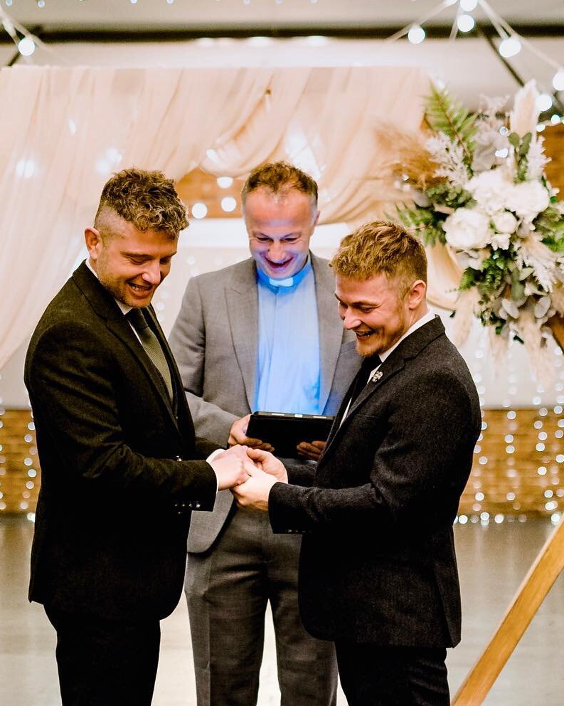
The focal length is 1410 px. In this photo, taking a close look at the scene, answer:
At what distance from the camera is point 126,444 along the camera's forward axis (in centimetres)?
305

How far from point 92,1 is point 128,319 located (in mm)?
7644

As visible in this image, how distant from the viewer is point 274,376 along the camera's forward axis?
3.85 metres

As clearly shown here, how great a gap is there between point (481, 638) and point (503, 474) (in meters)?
6.81

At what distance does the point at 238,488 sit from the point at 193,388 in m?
0.75

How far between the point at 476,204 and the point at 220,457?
1382 mm

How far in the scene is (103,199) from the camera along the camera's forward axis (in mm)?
3083

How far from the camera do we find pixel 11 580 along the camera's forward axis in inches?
389

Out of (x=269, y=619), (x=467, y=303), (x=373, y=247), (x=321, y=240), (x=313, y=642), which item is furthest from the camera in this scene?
(x=321, y=240)

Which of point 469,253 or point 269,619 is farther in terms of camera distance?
point 269,619

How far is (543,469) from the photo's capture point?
14.2 m

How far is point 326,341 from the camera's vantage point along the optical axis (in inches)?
152

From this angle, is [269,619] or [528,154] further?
[269,619]

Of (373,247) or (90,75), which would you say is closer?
(373,247)

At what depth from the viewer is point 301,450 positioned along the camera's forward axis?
3.57m

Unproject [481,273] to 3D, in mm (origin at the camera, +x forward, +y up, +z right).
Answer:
(4260, 234, 595)

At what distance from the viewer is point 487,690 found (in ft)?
14.3

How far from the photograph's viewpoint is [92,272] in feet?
10.4

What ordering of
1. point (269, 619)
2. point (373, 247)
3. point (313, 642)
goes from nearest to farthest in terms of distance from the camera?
1. point (373, 247)
2. point (313, 642)
3. point (269, 619)

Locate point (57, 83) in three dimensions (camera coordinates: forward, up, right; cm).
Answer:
(462, 87, -72)

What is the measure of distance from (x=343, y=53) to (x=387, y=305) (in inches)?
367

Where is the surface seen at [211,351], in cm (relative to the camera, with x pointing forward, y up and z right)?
(385, 0, -19)

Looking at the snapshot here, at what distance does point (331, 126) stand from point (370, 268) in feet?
5.61
